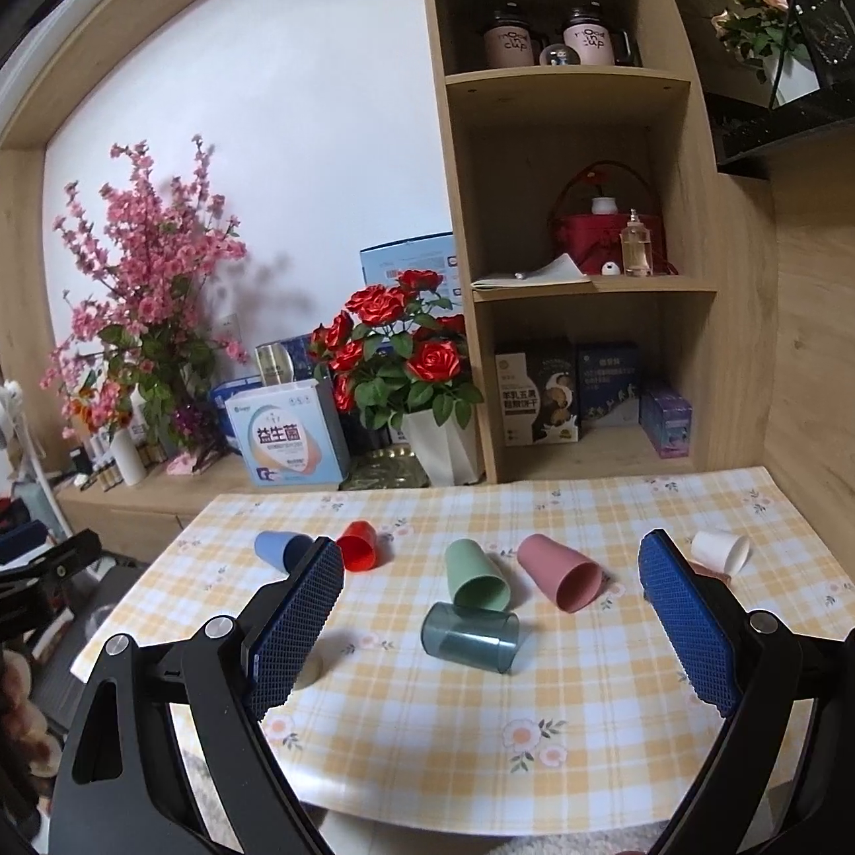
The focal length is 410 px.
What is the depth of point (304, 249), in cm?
96.7
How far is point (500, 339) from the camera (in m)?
0.997
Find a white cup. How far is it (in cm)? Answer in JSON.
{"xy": [719, 550], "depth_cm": 45.1}
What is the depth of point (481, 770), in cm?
29.0
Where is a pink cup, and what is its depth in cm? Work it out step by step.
Location: (558, 573)
Endpoints: (542, 593), (575, 549)
Size in pixels = √((575 − 542)² + (593 − 549)²) = 55 px
Physical size ≈ 6.6 cm
Depth = focal length × physical size ÷ size in pixels = 410 × 6.6 ÷ 55 = 49.2 cm
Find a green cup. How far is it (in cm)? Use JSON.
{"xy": [476, 575], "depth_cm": 45.9}
